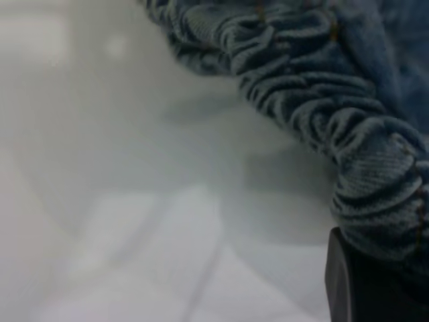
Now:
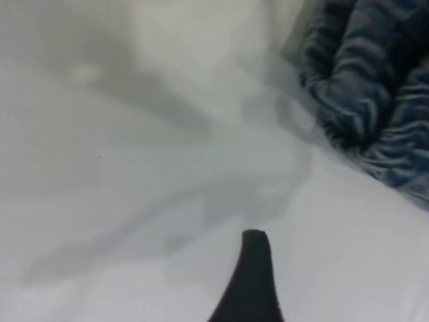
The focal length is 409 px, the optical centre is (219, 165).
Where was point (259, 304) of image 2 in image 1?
on the gripper
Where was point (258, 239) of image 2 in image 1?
on the gripper
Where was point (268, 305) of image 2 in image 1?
on the gripper
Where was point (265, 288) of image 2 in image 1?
on the gripper
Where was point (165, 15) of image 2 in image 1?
out of view
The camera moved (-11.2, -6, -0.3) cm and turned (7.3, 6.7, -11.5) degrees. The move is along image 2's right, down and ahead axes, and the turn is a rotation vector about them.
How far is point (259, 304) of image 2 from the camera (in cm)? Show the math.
Match in image 1: it moves with the camera, so can't triangulate
Depth by eye: about 9.1 cm
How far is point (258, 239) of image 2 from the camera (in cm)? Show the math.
Match in image 1: it moves with the camera, so can't triangulate
Depth by eye: about 12.2 cm
